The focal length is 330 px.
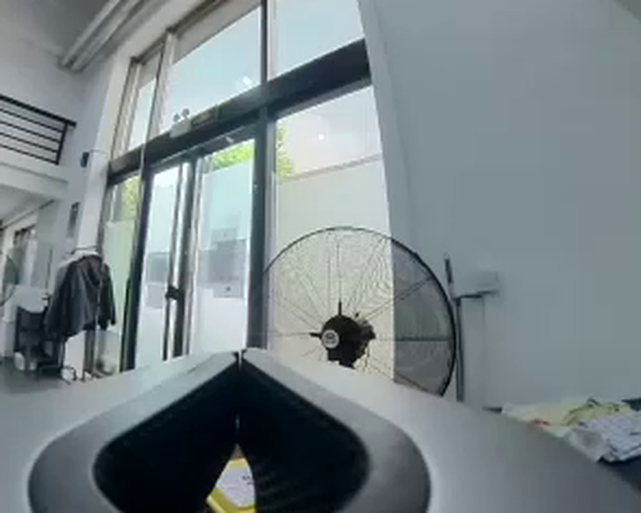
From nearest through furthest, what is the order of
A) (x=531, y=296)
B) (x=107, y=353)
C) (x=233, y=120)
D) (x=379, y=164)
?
(x=531, y=296) → (x=379, y=164) → (x=233, y=120) → (x=107, y=353)

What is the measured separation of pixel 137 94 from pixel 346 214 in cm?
357.7

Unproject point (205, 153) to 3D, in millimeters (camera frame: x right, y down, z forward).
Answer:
(-1009, -911, 2688)

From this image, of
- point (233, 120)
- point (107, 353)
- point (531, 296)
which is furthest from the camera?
point (107, 353)

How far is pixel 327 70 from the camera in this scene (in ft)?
6.617

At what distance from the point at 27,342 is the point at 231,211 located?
3363 mm

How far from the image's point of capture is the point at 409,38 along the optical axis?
1.472m

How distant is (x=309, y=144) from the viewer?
2.180 meters

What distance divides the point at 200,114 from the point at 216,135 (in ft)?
0.961

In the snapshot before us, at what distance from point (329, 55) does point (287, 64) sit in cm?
42.0

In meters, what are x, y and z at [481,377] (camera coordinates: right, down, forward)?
(0.621, 0.468, 1.260)

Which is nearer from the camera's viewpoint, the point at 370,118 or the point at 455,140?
the point at 455,140

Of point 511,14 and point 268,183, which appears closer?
point 511,14

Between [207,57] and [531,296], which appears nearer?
[531,296]

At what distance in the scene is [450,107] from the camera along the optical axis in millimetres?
1376

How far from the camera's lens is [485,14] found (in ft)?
4.205

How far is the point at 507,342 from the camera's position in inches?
48.48

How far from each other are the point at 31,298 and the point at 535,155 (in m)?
4.995

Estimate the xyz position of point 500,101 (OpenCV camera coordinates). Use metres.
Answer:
(0.797, -0.615, 1.272)

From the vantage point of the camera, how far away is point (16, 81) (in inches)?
117.28

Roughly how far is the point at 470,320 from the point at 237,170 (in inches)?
75.50

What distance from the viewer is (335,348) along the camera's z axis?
4.010 ft

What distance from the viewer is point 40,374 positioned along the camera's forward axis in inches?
116.07
